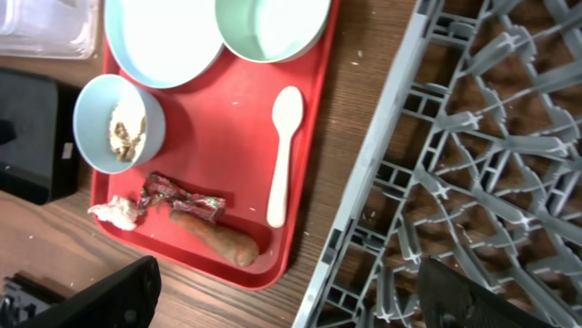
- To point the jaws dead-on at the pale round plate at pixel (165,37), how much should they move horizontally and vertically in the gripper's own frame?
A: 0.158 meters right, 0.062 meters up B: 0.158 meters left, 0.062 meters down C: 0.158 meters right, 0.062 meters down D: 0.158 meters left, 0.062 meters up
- D
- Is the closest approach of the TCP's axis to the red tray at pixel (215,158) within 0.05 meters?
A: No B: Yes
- A
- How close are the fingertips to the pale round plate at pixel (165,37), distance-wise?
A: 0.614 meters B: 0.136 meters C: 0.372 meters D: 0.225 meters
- C
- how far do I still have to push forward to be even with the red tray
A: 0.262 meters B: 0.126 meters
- A
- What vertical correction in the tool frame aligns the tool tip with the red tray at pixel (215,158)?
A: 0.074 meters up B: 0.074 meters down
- B
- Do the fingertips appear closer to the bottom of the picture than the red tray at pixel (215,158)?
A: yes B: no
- A
